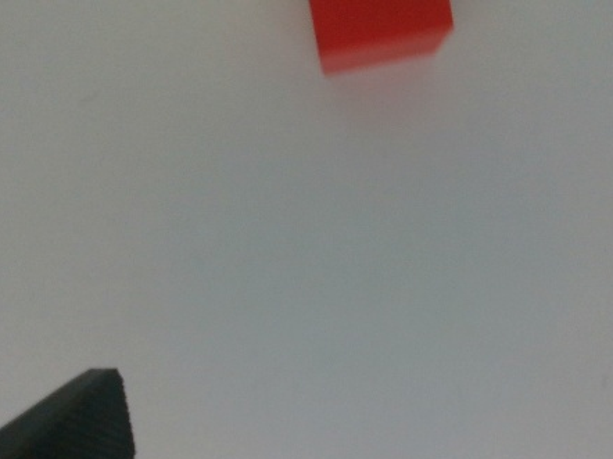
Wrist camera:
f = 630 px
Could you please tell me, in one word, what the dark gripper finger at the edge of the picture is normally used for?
Grasping
How far do the fingertips need to slide left or right to match up with the red cube located at 379,32? Use a full sentence.
Centering the tool tip on the red cube located at 379,32 calls for a sideways translation of 8mm to the right.
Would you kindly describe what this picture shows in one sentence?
A red block, cut off by the top edge, sits on a plain pale grey surface, with part of a dark gripper finger visible in the bottom-left corner.
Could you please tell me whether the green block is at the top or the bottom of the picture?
At the top, but it's red, not green.
